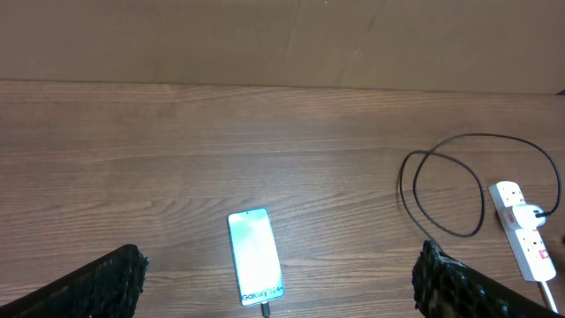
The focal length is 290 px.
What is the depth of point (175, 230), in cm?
50.9
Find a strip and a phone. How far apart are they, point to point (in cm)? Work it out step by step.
Strip: at (525, 234), depth ≈ 60.0 cm
Phone: at (254, 263), depth ≈ 50.4 cm
Difference across the image ≈ 56.4 cm
Depth difference = 60.0 - 50.4 = 9.6 cm
Straight-line distance = sqrt(difference across the image^2 + depth difference^2) = sqrt(56.4^2 + 9.6^2) = 57.2 cm
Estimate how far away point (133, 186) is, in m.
0.524
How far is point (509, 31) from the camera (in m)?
0.573
